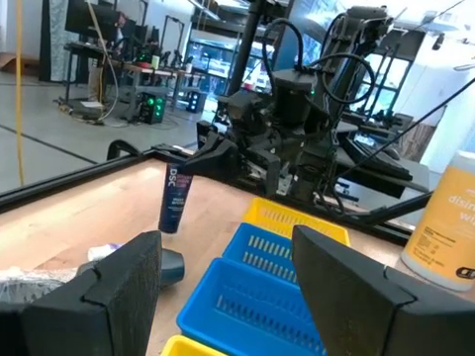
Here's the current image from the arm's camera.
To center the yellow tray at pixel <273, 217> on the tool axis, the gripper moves 118 millimeters right and 182 millimeters down.
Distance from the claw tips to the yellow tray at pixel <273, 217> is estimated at 441 millimeters.
